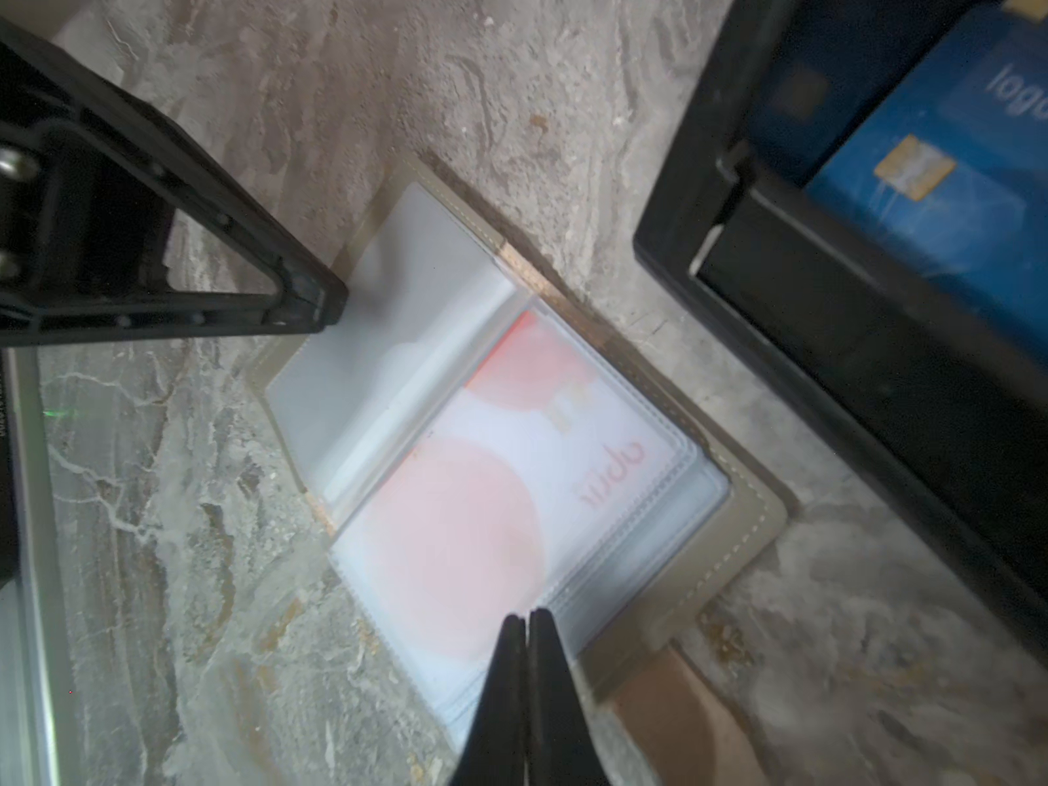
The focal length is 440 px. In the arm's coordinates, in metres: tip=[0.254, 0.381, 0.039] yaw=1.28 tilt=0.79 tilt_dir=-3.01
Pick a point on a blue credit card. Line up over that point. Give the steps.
Blue credit card: at (1011, 204)
Where the gripper would land: (553, 610)
Error right in the picture ≈ 0.098 m
Error up in the picture ≈ 0.076 m
Picture right, in the arm's axes = (cos(yaw), sin(yaw)) = (cos(1.28), sin(1.28)) = (0.287, 0.958)
Picture up, in the arm's axes = (-sin(yaw), cos(yaw)) = (-0.958, 0.287)
Move = error right × picture right + error up × picture up = 0.098 × (0.287, 0.958) + 0.076 × (-0.958, 0.287) = (-0.045, 0.116) m
New position = tip + move = (0.254, 0.381) + (-0.045, 0.116) = (0.209, 0.497) m
Length of the move = √((-0.045)² + 0.116²) = 0.124 m
Lined up before moving (within 0.02 m)? 0.124 ≥ 0.02, so no
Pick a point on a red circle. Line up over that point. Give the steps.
Red circle: at (467, 539)
Where the gripper would land: (553, 610)
Error right in the picture ≈ -0.022 m
Error up in the picture ≈ 0.017 m
Picture right, in the arm's axes = (cos(yaw), sin(yaw)) = (cos(1.28), sin(1.28)) = (0.287, 0.958)
Picture up, in the arm's axes = (-sin(yaw), cos(yaw)) = (-0.958, 0.287)
Move = error right × picture right + error up × picture up = -0.022 × (0.287, 0.958) + 0.017 × (-0.958, 0.287) = (-0.023, -0.016) m
New position = tip + move = (0.254, 0.381) + (-0.023, -0.016) = (0.231, 0.365) m
Length of the move = √((-0.023)² + (-0.016)²) = 0.028 m
Lined up before moving (within 0.02 m)? 0.028 ≥ 0.02, so no
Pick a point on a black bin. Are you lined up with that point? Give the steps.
Black bin: at (807, 304)
Where the gripper would land: (553, 610)
Error right in the picture ≈ 0.059 m
Error up in the picture ≈ 0.056 m
Picture right, in the arm's axes = (cos(yaw), sin(yaw)) = (cos(1.28), sin(1.28)) = (0.287, 0.958)
Picture up, in the arm's axes = (-sin(yaw), cos(yaw)) = (-0.958, 0.287)
Move = error right × picture right + error up × picture up = 0.059 × (0.287, 0.958) + 0.056 × (-0.958, 0.287) = (-0.037, 0.073) m
New position = tip + move = (0.254, 0.381) + (-0.037, 0.073) = (0.217, 0.454) m
Length of the move = √((-0.037)² + 0.073²) = 0.082 m
Lined up (within 0.02 m)? 0.082 ≥ 0.02, so no
